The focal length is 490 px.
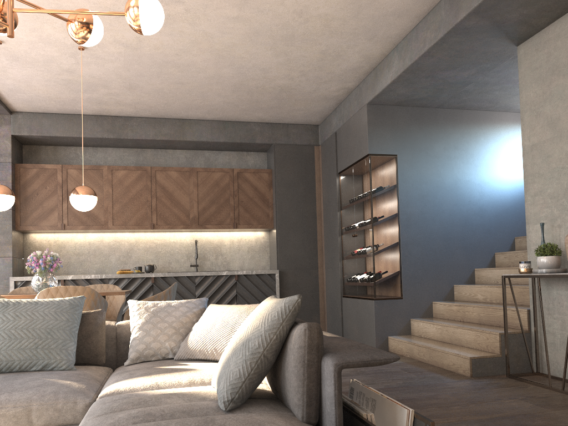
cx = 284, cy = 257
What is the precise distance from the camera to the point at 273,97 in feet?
19.8

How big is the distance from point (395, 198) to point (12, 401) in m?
4.33

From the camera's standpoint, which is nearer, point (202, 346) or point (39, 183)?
point (202, 346)

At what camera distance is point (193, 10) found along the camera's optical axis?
158 inches

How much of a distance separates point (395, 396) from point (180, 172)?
15.1 feet

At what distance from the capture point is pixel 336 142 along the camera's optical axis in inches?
254

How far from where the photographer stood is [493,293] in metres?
4.94

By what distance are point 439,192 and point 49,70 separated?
4418mm

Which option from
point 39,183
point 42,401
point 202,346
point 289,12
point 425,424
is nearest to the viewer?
point 425,424

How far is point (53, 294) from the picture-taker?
12.0ft

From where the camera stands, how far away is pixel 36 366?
2.64 metres

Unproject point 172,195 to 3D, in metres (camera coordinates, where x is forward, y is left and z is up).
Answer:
(6.76, 1.54, 0.86)

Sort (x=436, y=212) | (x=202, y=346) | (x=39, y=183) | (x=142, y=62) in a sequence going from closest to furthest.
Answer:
(x=202, y=346) < (x=142, y=62) < (x=436, y=212) < (x=39, y=183)

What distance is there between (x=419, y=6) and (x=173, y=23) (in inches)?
81.9

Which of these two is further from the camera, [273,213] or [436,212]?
[273,213]

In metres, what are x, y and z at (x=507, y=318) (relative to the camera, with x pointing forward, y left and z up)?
(3.91, -1.78, -0.48)

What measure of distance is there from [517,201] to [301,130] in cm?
305

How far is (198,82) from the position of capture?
5.50 metres

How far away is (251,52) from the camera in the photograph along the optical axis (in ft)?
15.7

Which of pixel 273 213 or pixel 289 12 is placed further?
pixel 273 213

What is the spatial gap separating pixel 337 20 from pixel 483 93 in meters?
1.99

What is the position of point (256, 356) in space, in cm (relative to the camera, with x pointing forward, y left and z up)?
(180, 10, -36)

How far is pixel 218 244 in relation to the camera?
7222 mm
